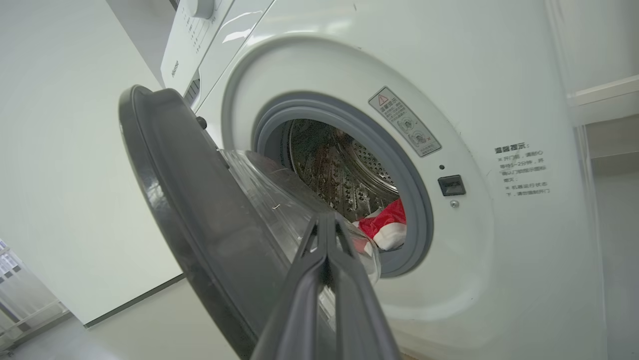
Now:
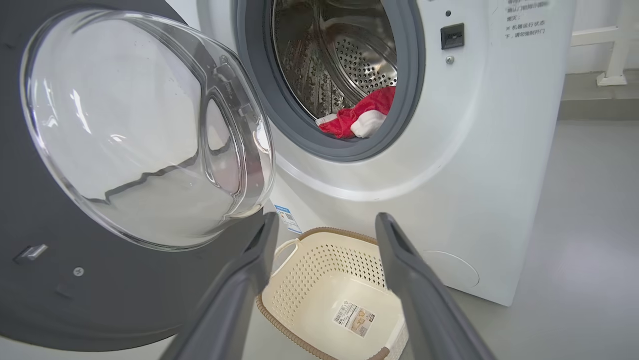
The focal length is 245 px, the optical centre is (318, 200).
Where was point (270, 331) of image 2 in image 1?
out of view
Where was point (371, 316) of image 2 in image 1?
out of view
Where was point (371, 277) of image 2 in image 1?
out of view
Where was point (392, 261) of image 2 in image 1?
on the gripper
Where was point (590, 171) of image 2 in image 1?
out of view
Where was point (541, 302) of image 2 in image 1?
out of view
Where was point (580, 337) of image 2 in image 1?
out of view
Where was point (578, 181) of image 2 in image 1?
out of view
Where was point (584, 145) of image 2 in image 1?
out of view
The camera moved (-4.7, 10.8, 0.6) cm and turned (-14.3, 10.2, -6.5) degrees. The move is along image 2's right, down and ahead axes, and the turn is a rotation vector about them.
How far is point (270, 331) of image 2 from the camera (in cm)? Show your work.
In image 1: out of view, so can't triangulate
Depth by eye ≈ 59.6 cm
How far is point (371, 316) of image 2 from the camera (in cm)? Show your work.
In image 1: out of view, so can't triangulate
Depth by eye ≈ 53.9 cm
